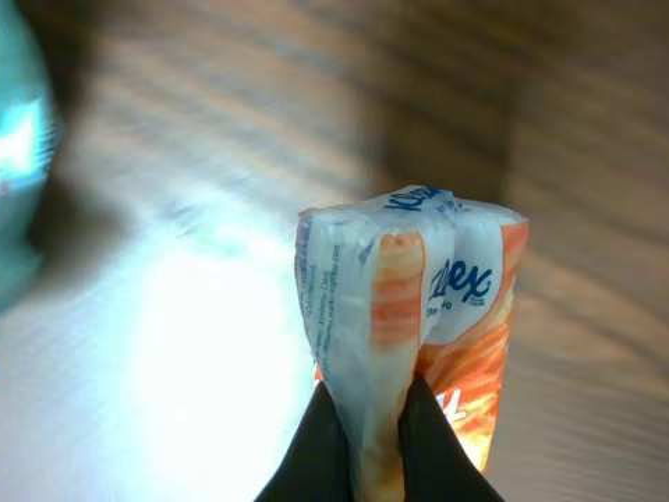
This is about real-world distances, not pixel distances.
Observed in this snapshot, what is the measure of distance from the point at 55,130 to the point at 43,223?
28mm

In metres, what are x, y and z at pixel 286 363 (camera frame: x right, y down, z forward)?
(-0.016, 0.038, 0.156)

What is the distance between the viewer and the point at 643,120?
12.8cm

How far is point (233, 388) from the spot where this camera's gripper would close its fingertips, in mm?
77

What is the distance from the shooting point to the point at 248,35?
12.0 centimetres

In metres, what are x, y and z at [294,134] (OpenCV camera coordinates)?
(-0.011, -0.033, 0.129)

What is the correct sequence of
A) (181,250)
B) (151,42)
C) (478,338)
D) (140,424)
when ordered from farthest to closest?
(140,424)
(181,250)
(151,42)
(478,338)

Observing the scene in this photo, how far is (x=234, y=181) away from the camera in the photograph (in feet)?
0.438

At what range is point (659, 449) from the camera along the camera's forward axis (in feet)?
0.567

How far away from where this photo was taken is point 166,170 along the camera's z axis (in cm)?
13.2

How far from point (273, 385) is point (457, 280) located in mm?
97

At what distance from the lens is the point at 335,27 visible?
0.119 metres

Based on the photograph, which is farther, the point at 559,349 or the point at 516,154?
the point at 559,349

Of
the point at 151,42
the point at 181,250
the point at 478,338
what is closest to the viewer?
the point at 478,338

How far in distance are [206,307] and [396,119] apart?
8.3 centimetres

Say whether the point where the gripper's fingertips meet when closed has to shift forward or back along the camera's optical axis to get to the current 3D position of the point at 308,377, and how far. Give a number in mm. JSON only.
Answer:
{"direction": "forward", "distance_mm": 63}

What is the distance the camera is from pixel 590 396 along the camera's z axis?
0.163m

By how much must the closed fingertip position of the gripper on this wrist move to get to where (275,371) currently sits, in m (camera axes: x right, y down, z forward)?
(-0.026, 0.007, 0.062)

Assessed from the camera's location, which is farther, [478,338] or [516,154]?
[516,154]

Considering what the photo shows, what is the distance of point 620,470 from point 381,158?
16.2 centimetres

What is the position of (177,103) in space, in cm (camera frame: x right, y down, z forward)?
(-4.3, -4.0, 12.6)

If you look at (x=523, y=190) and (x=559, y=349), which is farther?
(x=559, y=349)

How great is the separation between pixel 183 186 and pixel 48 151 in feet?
0.121

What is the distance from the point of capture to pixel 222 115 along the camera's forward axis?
0.416 ft

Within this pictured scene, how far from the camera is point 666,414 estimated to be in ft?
0.547

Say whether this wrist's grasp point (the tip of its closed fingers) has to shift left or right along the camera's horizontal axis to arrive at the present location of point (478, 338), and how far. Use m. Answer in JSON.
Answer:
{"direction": "right", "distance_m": 0.023}

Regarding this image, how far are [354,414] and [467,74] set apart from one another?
0.318 ft
